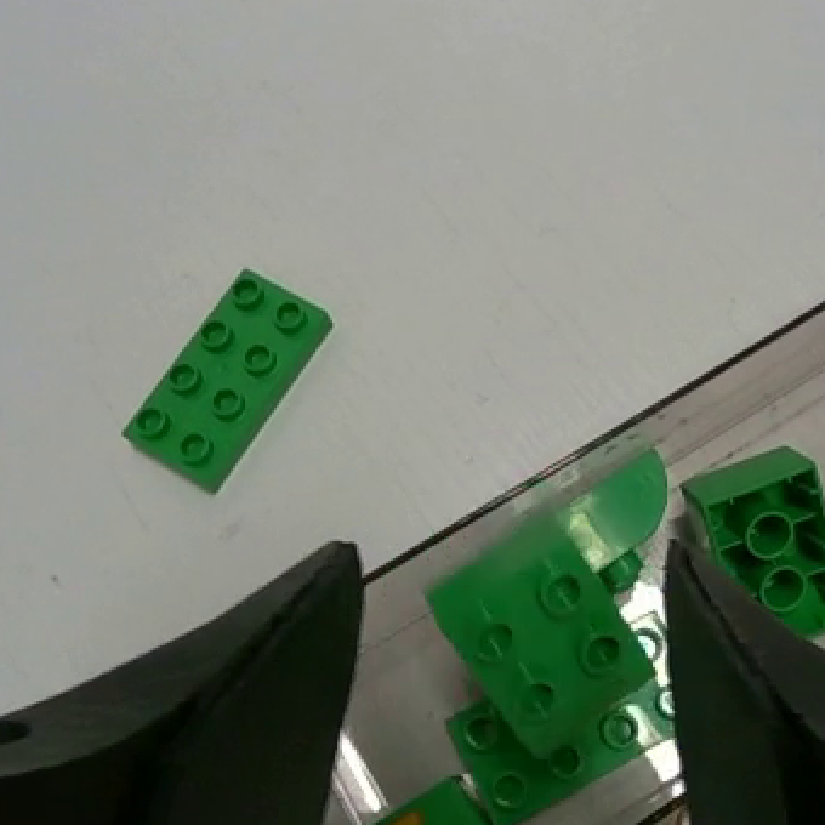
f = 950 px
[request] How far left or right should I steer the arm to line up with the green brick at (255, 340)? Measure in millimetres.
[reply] Left: 84 mm.
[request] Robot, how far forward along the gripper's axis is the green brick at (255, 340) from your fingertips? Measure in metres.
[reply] 0.128 m.
